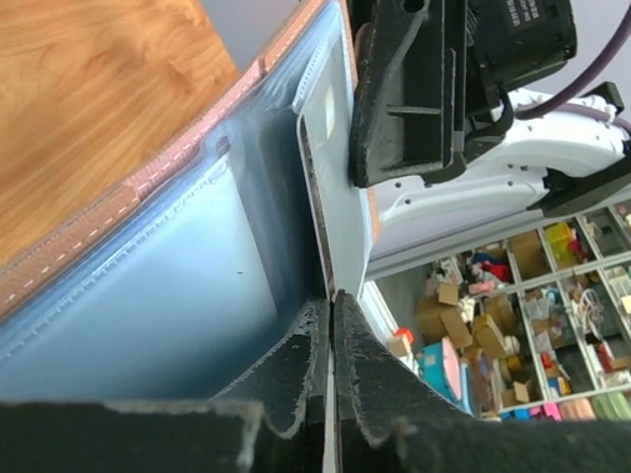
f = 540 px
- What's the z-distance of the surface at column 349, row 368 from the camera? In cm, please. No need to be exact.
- ~9 centimeters.
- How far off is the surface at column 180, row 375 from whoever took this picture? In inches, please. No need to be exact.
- ~4 inches.
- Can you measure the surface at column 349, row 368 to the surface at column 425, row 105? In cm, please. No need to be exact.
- ~15 centimeters.
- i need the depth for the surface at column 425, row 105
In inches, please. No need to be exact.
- ~8 inches.
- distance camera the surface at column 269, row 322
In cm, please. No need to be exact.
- ~13 centimeters.
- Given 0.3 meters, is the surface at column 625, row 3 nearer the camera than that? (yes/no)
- No.
